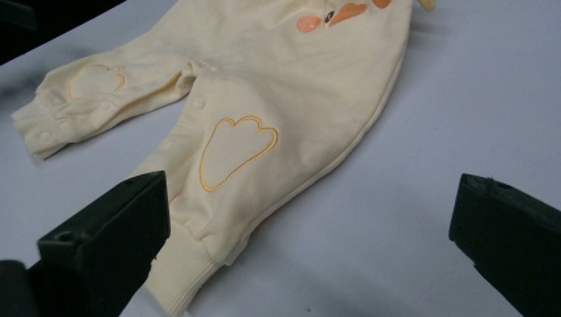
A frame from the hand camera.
Depth reading at the point at (x=273, y=264)? (in centimeters) Round it. Don't use digits.
Answer: Fifteen centimetres.
which is deeper the point at (x=130, y=157) or the point at (x=68, y=48)
Answer: The point at (x=68, y=48).
How far does the camera sit from the point at (x=155, y=161)? (in centimeters) Round it. Don't use digits.
Answer: Twenty centimetres.
